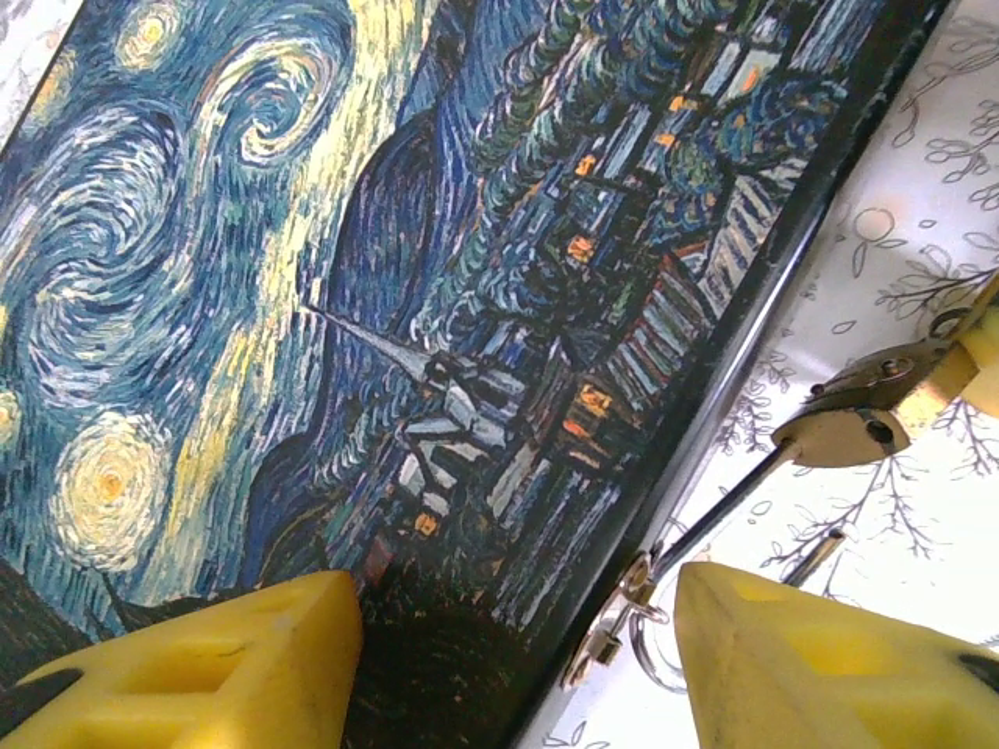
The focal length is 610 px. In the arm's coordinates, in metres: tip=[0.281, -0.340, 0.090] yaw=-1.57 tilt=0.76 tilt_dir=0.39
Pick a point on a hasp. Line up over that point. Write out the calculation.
Hasp: pixel (623, 606)
Where the gripper would land: (516, 597)
Offset right in the image ~ 0.016 m
Offset up in the image ~ -0.002 m
Image right, in the arm's axes = (cos(yaw), sin(yaw)) = (cos(-1.57), sin(-1.57)) = (0.001, -1.000)
Image up, in the arm's axes = (-sin(yaw), cos(yaw)) = (1.000, 0.001)
Move = offset right * image right + offset up * image up = 0.016 * (0.001, -1.000) + (-0.002) * (1.000, 0.001) = (-0.002, -0.016) m
New position = tip + move = (0.281, -0.340) + (-0.002, -0.016) = (0.279, -0.356) m
Length of the move = sqrt((-0.002)**2 + (-0.016)**2) = 0.016 m
Already lined up (within 0.02 m)? 0.016 < 0.02, so yes
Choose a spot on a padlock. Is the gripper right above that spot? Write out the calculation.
Padlock: pixel (851, 431)
Where the gripper would land: (516, 597)
Offset right in the image ~ 0.055 m
Offset up in the image ~ 0.027 m
Image right, in the arm's axes = (cos(yaw), sin(yaw)) = (cos(-1.57), sin(-1.57)) = (0.001, -1.000)
Image up, in the arm's axes = (-sin(yaw), cos(yaw)) = (1.000, 0.001)
Move = offset right * image right + offset up * image up = 0.055 * (0.001, -1.000) + 0.027 * (1.000, 0.001) = (0.027, -0.055) m
New position = tip + move = (0.281, -0.340) + (0.027, -0.055) = (0.308, -0.395) m
Length of the move = sqrt(0.027**2 + (-0.055)**2) = 0.061 m
Lined up (within 0.02 m)? 0.061 >= 0.02, so no
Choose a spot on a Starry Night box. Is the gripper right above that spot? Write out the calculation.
Starry Night box: pixel (391, 281)
Where the gripper would land: (516, 597)
Offset right in the image ~ -0.018 m
Offset up in the image ~ 0.051 m
Image right, in the arm's axes = (cos(yaw), sin(yaw)) = (cos(-1.57), sin(-1.57)) = (0.001, -1.000)
Image up, in the arm's axes = (-sin(yaw), cos(yaw)) = (1.000, 0.001)
Move = offset right * image right + offset up * image up = -0.018 * (0.001, -1.000) + 0.051 * (1.000, 0.001) = (0.051, 0.018) m
New position = tip + move = (0.281, -0.340) + (0.051, 0.018) = (0.332, -0.322) m
Length of the move = sqrt(0.051**2 + 0.018**2) = 0.054 m
Lined up (within 0.02 m)? 0.054 >= 0.02, so no
